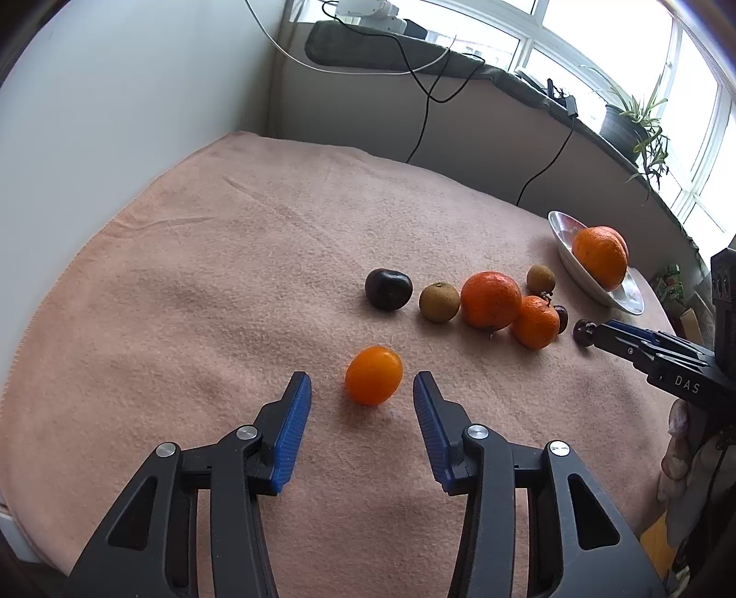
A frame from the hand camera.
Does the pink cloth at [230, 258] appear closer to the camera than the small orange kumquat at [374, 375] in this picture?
no
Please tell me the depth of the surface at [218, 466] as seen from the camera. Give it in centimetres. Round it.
6 centimetres
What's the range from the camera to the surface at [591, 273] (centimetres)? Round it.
22 centimetres
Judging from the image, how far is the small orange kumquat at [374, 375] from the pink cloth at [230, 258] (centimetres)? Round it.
12 centimetres
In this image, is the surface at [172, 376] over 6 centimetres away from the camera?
yes
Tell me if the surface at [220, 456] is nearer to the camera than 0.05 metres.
no
